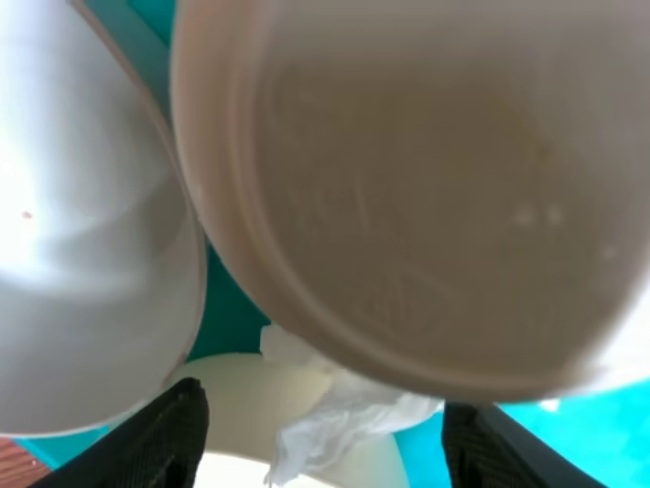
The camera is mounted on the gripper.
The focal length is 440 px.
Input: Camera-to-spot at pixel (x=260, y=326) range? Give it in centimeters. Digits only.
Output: 14.5
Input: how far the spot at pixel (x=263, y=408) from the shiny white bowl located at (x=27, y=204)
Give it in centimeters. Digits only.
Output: 9.0
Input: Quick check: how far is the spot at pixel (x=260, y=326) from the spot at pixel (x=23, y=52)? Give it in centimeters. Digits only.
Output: 9.8
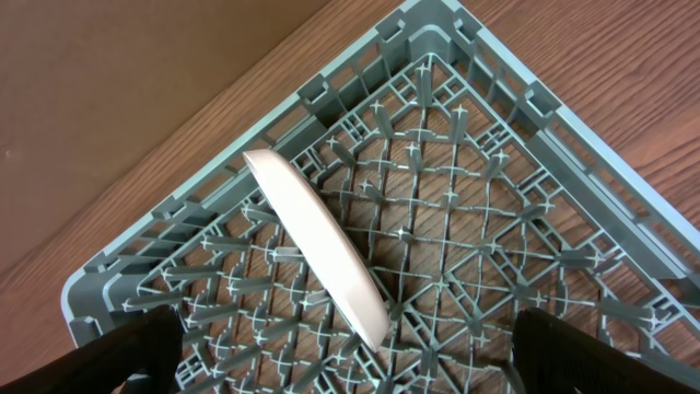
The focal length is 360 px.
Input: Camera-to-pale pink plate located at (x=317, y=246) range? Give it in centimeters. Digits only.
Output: 20.3
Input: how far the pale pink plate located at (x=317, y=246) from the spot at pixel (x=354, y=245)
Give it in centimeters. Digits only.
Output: 18.5
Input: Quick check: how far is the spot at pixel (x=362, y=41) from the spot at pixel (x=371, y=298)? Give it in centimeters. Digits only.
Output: 23.7
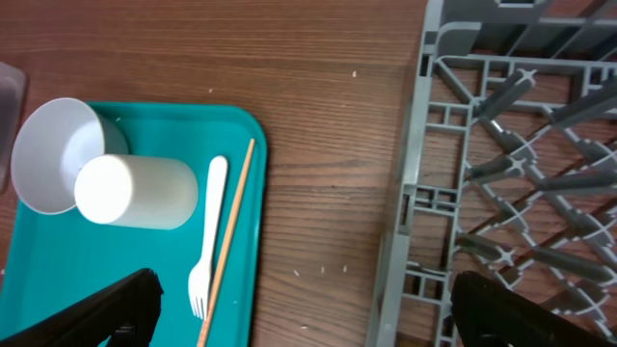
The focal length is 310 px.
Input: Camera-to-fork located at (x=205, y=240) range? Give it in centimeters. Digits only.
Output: 30.6
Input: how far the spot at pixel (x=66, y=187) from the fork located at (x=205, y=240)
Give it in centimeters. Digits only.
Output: 18.7
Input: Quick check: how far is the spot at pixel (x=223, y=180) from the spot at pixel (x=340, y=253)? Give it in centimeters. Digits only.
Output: 13.3
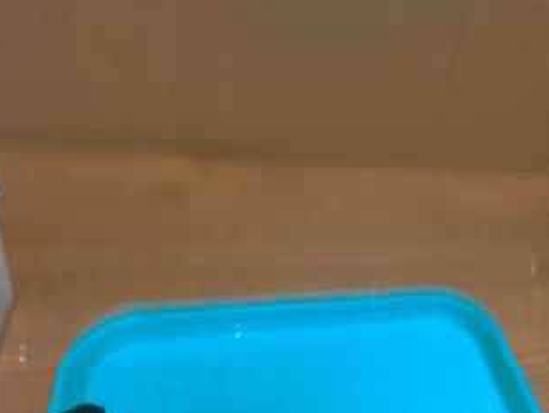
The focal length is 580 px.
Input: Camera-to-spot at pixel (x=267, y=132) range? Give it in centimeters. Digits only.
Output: 61.4
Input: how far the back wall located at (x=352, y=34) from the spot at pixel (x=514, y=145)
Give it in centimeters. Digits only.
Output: 22.2
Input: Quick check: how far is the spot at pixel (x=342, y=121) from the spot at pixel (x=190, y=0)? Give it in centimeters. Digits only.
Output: 18.1
